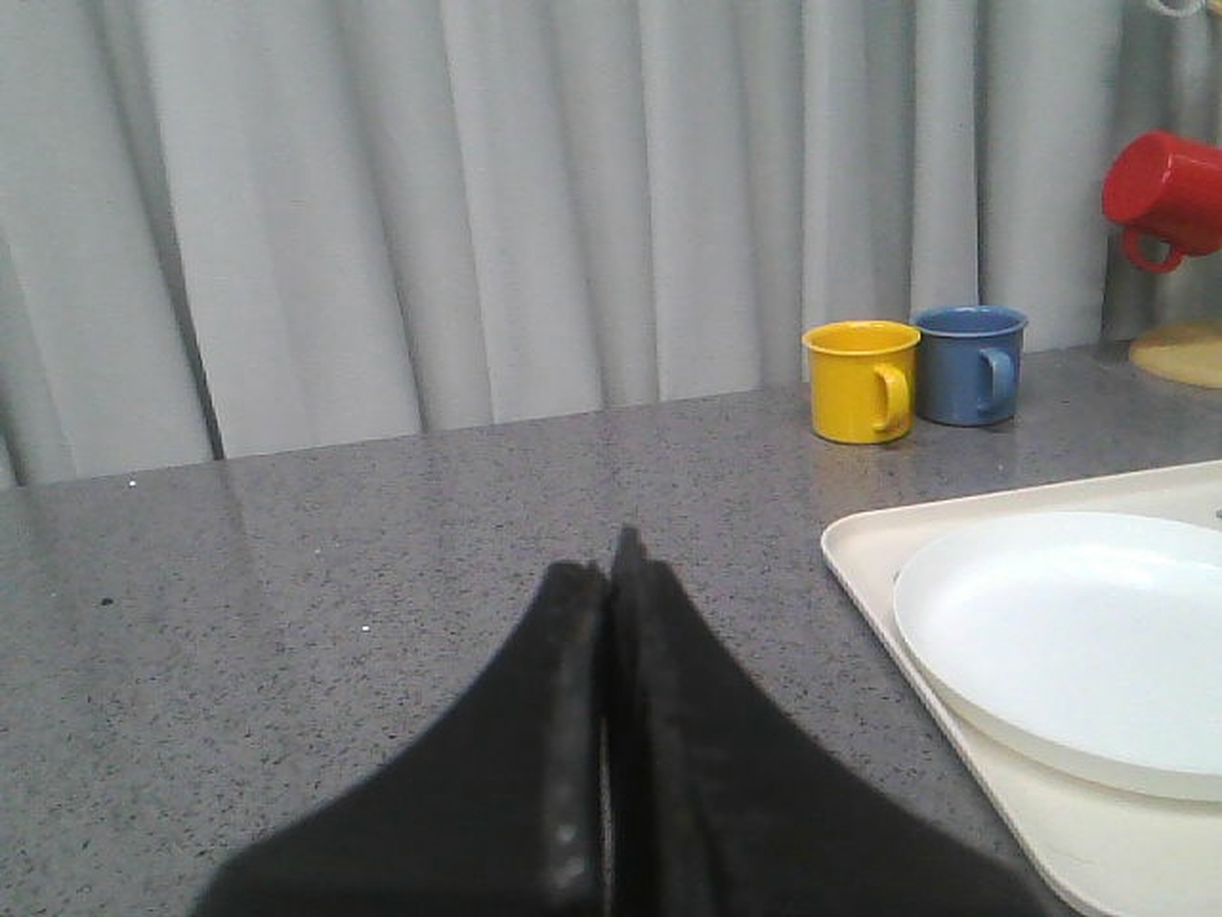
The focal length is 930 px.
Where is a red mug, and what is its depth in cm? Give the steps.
Pixel: (1165, 180)
Edges: (1161, 132), (1161, 272)
Span in pixels = 272 − 132 = 140 px
Actual span ≈ 10.3 cm
Distance from the camera = focal length × actual span ÷ span in pixels = 930 × 10.3 ÷ 140 = 68.4 cm
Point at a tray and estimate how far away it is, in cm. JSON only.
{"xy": [1121, 854], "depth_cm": 30.5}
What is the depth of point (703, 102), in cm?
70.1
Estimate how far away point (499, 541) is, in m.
0.564
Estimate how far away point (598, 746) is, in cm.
8.2
